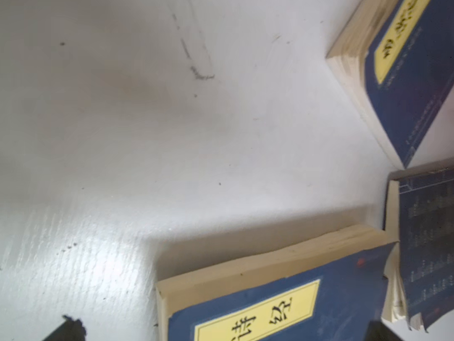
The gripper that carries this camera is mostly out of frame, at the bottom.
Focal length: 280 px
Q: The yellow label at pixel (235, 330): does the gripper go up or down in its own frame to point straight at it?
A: Down.
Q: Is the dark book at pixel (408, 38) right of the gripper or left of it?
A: Right.
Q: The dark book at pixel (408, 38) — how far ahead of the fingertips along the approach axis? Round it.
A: 17 centimeters.
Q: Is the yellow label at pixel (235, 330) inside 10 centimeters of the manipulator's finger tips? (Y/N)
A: Y.
